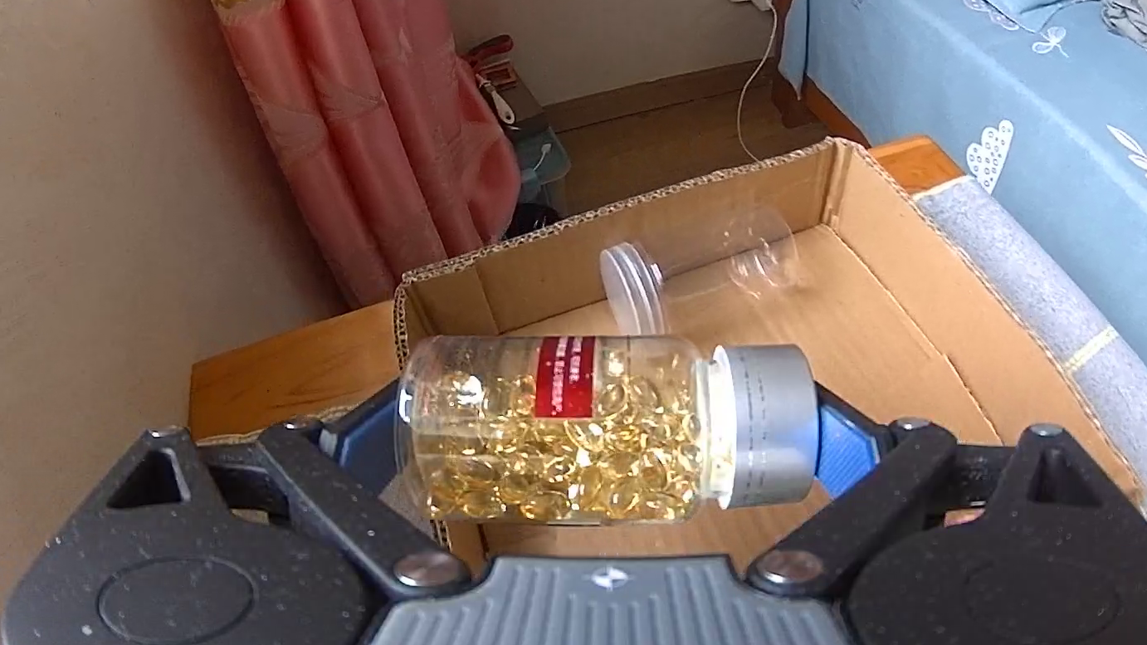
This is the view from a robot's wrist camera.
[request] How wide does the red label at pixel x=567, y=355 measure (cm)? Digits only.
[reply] 1.1
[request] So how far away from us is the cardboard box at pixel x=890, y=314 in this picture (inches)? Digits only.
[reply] 12.3
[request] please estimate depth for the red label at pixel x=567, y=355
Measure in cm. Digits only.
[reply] 13.0
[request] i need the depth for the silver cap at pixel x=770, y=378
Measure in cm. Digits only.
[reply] 12.5
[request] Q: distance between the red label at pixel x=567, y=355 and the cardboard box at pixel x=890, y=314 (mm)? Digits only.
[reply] 245
